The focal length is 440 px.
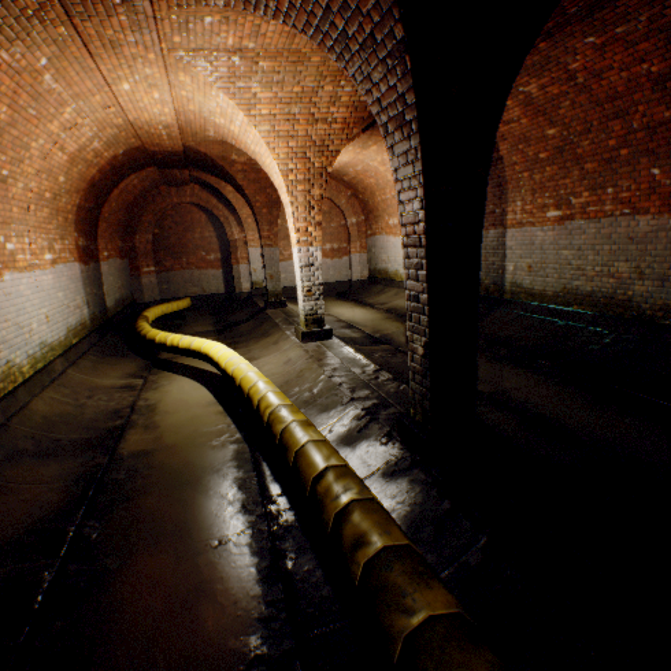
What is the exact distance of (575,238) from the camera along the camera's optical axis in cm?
846

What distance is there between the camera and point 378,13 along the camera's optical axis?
2.95m

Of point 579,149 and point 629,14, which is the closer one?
point 629,14

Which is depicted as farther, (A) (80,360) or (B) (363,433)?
(A) (80,360)

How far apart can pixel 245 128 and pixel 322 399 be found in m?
4.70

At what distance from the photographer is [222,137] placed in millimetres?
8618

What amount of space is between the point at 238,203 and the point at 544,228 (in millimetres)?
10882

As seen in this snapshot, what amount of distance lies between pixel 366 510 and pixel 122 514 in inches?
105

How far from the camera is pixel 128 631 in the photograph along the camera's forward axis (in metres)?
2.76

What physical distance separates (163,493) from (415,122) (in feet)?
13.4

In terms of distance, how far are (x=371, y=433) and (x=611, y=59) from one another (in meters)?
6.13

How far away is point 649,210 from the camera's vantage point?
23.2ft

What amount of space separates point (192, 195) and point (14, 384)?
12042 millimetres

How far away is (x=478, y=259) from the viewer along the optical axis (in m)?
3.60

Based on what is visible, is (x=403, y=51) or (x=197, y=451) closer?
(x=403, y=51)

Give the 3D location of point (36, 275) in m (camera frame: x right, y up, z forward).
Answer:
(-5.15, 1.02, 7.19)

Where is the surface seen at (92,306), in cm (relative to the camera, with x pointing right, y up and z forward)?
(-606, 72, 1049)

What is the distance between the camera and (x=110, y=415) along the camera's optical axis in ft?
20.4

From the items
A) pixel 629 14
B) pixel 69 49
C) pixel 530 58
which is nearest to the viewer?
pixel 69 49

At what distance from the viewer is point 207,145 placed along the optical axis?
34.1ft

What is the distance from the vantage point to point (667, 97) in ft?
20.6

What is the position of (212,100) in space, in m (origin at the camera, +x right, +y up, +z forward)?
(-1.93, 3.66, 6.80)

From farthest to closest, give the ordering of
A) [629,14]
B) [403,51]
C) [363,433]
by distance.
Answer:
[629,14] > [363,433] > [403,51]
